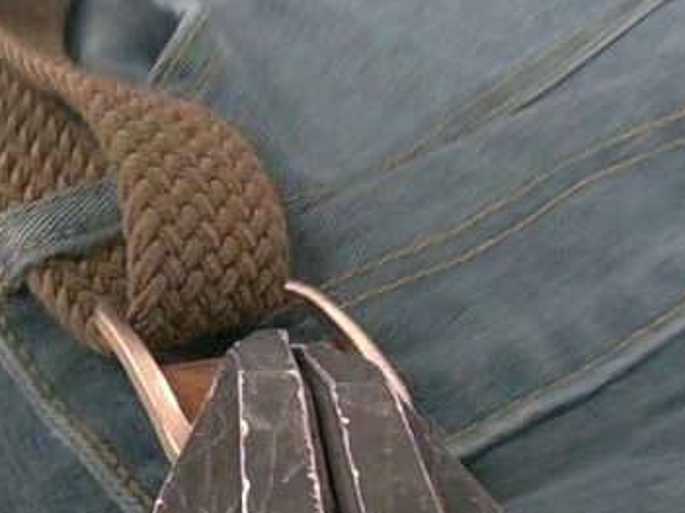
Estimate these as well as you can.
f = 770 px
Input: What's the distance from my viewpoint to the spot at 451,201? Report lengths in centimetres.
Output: Its depth is about 16.8 cm.
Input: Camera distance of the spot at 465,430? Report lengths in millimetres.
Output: Roughly 131 mm from the viewpoint.
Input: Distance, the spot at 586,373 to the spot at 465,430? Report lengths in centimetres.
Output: Roughly 2.5 cm.
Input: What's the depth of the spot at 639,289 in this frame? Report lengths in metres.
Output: The camera is 0.152 m from the spot at 639,289.
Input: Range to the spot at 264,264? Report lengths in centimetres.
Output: Looks like 12.9 cm.
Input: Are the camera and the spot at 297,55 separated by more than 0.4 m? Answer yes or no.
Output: No.
